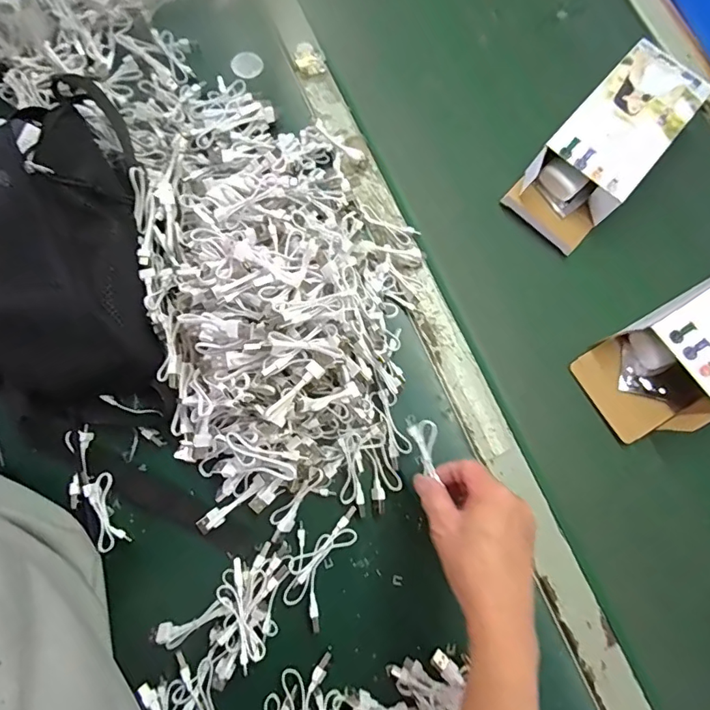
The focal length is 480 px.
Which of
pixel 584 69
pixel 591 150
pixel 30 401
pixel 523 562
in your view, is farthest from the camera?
pixel 584 69

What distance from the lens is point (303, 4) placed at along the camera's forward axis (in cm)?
54.7

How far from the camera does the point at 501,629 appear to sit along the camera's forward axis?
11.67 inches

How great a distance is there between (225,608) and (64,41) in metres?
0.580

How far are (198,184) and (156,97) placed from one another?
11.8 cm

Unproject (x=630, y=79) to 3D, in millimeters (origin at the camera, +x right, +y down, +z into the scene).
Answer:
(294, -295, 515)

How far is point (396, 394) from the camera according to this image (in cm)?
45.0

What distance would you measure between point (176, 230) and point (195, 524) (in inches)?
10.72

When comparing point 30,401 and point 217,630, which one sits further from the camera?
point 30,401

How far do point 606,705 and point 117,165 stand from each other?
675 millimetres

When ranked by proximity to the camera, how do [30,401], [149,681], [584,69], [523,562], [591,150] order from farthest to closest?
1. [584,69]
2. [591,150]
3. [30,401]
4. [149,681]
5. [523,562]

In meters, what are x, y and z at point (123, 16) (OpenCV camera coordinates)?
(-0.247, -0.361, 0.513)

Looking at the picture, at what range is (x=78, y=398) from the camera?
1.444 ft

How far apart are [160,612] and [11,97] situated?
53.1cm

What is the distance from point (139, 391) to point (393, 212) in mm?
315

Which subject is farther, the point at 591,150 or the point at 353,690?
the point at 591,150

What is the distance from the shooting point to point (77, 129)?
419 mm

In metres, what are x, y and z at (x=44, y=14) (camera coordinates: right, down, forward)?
(-0.313, -0.343, 0.485)

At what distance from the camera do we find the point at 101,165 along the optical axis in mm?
430

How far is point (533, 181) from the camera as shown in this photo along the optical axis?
0.522 metres

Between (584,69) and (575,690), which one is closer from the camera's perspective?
(575,690)

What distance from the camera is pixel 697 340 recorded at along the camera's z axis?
17.68 inches

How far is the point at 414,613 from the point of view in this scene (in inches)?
16.52
